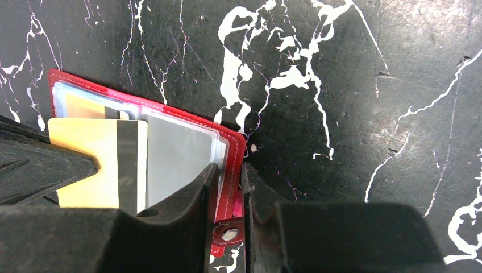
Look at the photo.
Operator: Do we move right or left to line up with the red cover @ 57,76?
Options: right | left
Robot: left
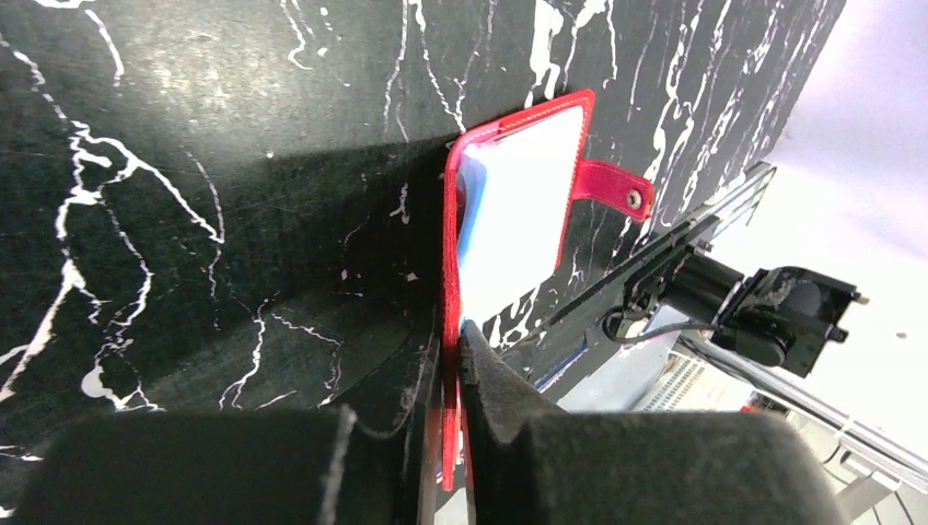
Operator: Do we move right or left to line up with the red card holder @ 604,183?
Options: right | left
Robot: right
